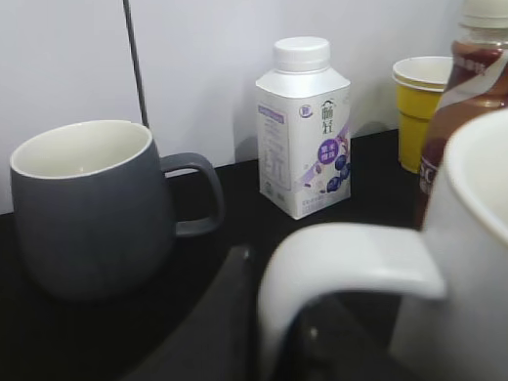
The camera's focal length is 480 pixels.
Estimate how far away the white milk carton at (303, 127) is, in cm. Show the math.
Physical size ≈ 12.7 cm
Opposite edges: (302, 37), (304, 215)
Size in pixels = √((304 − 302)² + (215 − 37)²) = 178 px
Depth = focal length × physical size / size in pixels = 480 × 12.7 / 178 = 34.2 cm
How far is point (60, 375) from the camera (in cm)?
23.5
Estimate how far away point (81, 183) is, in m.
0.251
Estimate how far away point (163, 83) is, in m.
0.386
